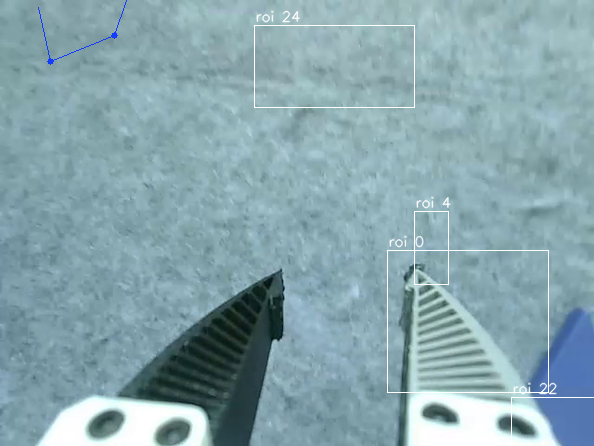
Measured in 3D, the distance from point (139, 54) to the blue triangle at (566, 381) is 22.7 centimeters.
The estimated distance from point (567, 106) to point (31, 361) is 25.9 centimeters.
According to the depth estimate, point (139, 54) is 20.4 centimeters from the camera.
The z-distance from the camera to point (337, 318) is 17.4 centimeters.
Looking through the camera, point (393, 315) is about 17.0 centimeters away.
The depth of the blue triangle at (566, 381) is 14.9 centimeters.
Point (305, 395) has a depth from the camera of 17.4 centimeters.
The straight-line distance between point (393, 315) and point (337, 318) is 2.3 centimeters.
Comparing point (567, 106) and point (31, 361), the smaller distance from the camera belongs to point (567, 106).
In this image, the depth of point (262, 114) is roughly 18.9 centimeters.
